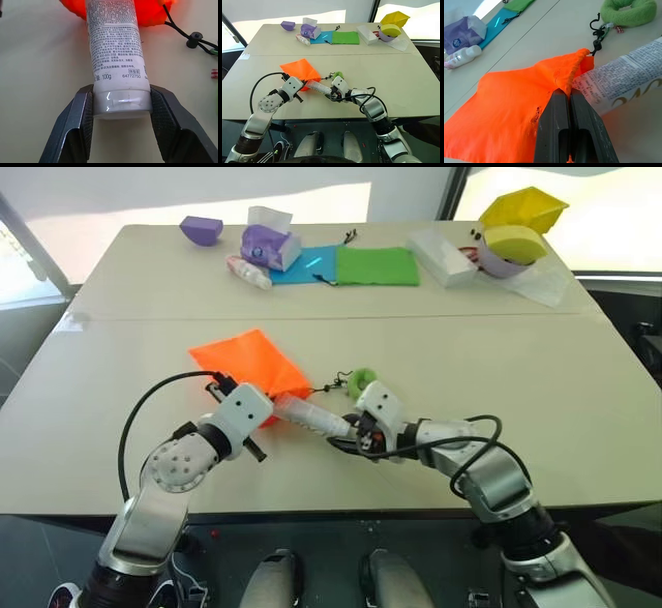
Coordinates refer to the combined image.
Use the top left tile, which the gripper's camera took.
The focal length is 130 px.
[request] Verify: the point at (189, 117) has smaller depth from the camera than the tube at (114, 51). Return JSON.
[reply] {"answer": true}
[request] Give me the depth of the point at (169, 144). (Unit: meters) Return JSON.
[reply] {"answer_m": 0.062}
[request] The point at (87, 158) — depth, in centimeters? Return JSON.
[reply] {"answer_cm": 7.3}
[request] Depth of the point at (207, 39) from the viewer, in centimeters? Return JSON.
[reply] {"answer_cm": 12.4}
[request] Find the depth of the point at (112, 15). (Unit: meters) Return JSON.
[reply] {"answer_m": 0.099}
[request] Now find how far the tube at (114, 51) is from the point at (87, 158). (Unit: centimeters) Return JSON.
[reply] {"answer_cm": 6.5}
